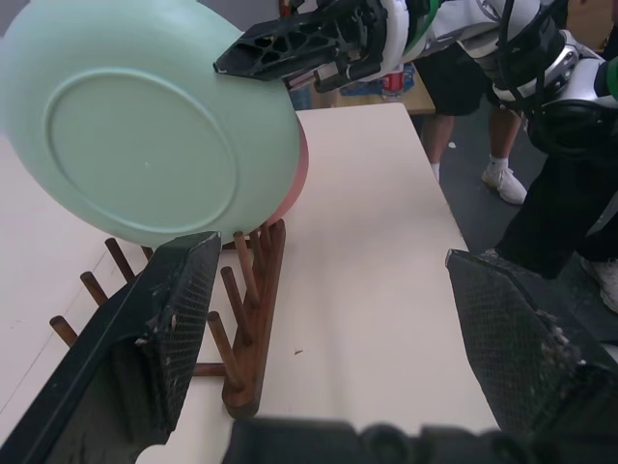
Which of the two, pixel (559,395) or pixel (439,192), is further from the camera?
Pixel (439,192).
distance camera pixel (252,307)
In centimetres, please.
32 cm.
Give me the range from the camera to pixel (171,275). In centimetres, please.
7 cm.
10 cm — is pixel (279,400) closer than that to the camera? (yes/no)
No.
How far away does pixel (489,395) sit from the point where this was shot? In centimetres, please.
8 cm.
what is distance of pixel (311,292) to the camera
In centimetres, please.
35 cm.
